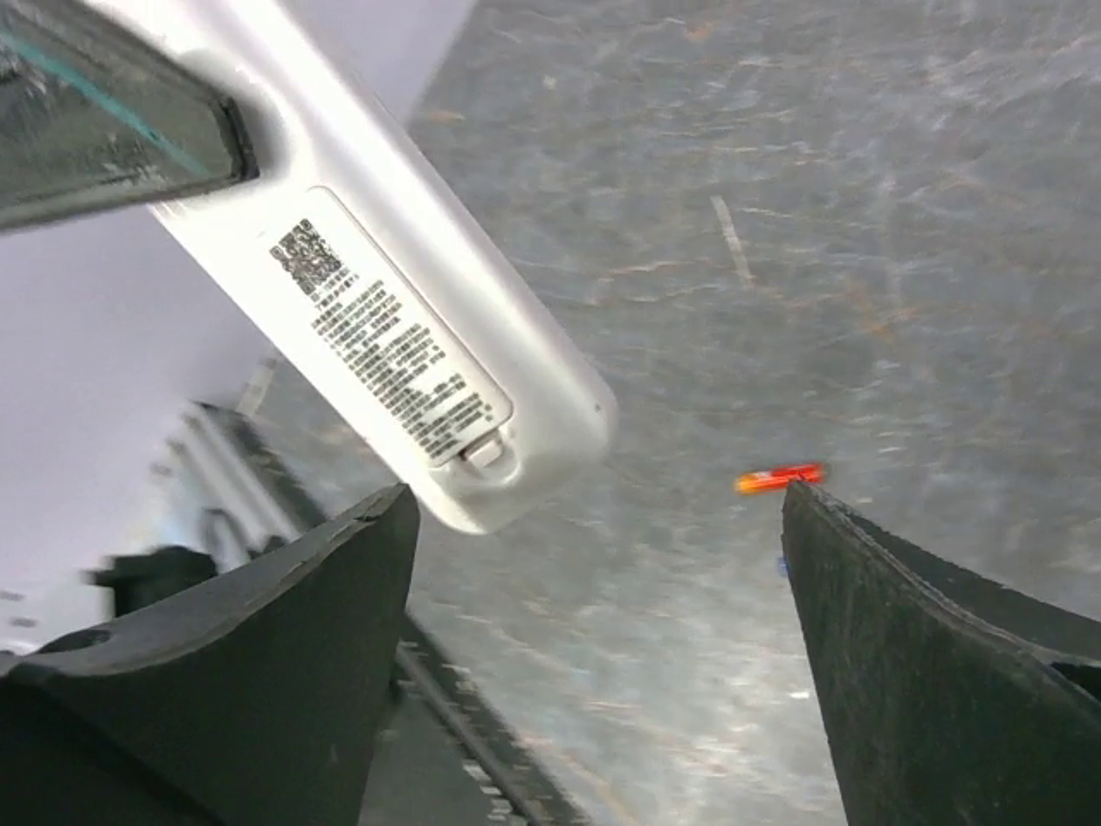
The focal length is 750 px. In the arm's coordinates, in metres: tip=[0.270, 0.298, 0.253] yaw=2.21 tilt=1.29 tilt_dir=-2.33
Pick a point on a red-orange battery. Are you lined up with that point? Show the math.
Red-orange battery: pixel (766, 480)
Where the gripper would land, going straight down: (874, 608)
Gap right in the image ≈ -0.043 m
Gap up in the image ≈ 0.066 m
Image right, in the arm's axes = (cos(yaw), sin(yaw)) = (cos(2.21), sin(2.21)) = (-0.597, 0.803)
Image up, in the arm's axes = (-sin(yaw), cos(yaw)) = (-0.803, -0.597)
Move = gap right · image right + gap up · image up = -0.043 · (-0.597, 0.803) + 0.066 · (-0.803, -0.597) = (-0.027, -0.074) m
Goal = tip + move = (0.270, 0.298) + (-0.027, -0.074) = (0.243, 0.224) m
Distance to move = √((-0.027)² + (-0.074)²) = 0.079 m
Lined up (within 0.02 m)? 0.079 ≥ 0.02, so no
